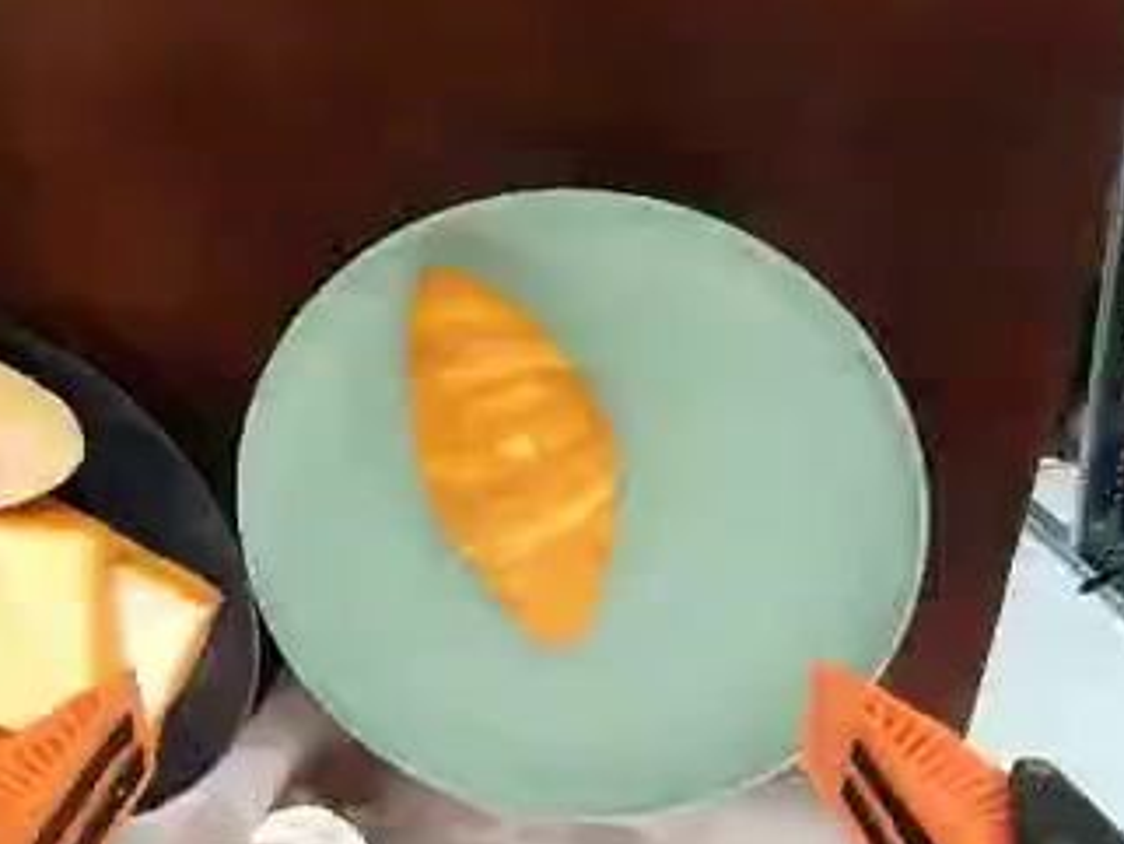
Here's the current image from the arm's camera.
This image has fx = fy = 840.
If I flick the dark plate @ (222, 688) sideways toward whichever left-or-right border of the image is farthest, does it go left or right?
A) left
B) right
B
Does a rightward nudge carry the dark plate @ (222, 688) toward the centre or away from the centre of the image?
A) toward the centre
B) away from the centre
A
